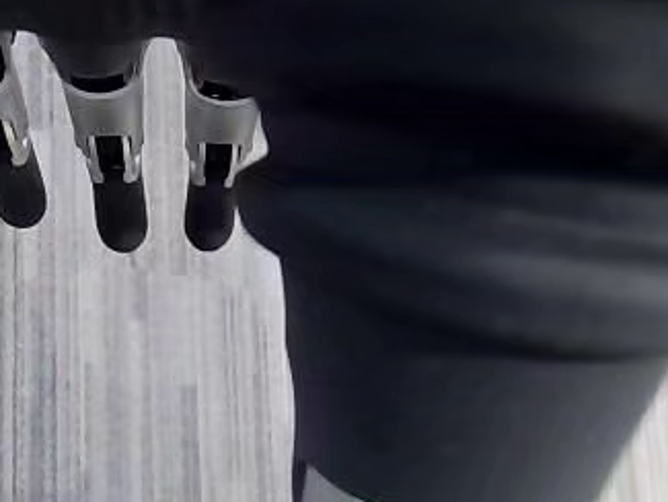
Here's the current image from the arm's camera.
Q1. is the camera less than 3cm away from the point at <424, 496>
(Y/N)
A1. N.

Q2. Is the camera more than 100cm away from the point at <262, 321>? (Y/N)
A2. N.

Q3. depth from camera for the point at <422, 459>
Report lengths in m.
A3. Its depth is about 0.063m.

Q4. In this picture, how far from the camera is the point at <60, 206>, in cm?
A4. Maybe 64.2cm.

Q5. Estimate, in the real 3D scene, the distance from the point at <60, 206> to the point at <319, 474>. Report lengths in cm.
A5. Estimated: 64.7cm.

